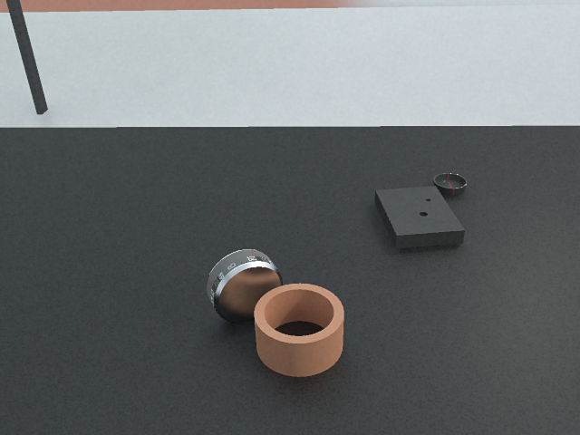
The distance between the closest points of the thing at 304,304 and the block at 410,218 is 0.180 m.
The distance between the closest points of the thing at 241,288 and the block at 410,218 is 0.196 m.
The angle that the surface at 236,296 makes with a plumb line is 0°.
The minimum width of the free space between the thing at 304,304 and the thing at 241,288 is 0.008 m.
